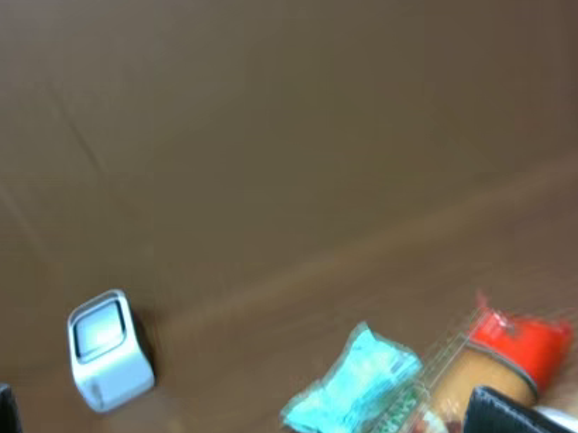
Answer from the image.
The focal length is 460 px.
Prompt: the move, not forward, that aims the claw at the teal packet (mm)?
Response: Right: 76 millimetres / down: 222 millimetres.

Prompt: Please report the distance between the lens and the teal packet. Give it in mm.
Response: ~388 millimetres.

